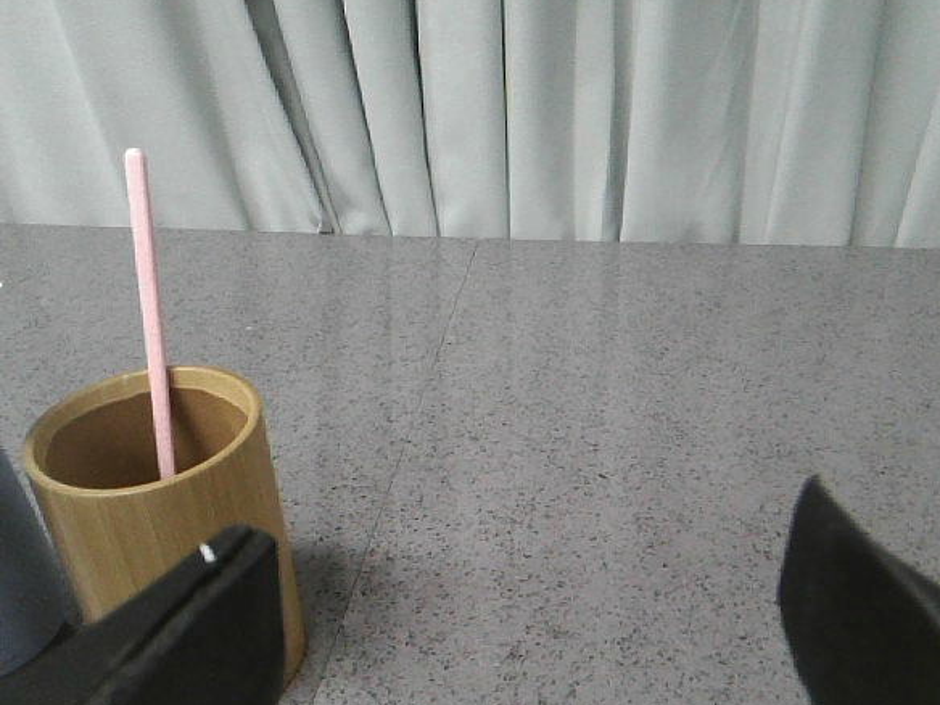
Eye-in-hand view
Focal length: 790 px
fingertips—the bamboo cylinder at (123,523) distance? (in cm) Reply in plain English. Distance from the claw tips to the bamboo cylinder at (123,523) is estimated at 20.3cm.
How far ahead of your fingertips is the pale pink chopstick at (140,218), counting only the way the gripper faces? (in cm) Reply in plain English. The along-axis distance from the fingertips to the pale pink chopstick at (140,218) works out to 21.8cm.
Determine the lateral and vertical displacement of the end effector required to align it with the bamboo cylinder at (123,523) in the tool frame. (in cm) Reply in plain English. To line the gripper up with the bamboo cylinder at (123,523) in its own frame, it should move 13.4cm left and 7.5cm down.
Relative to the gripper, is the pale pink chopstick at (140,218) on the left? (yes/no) yes
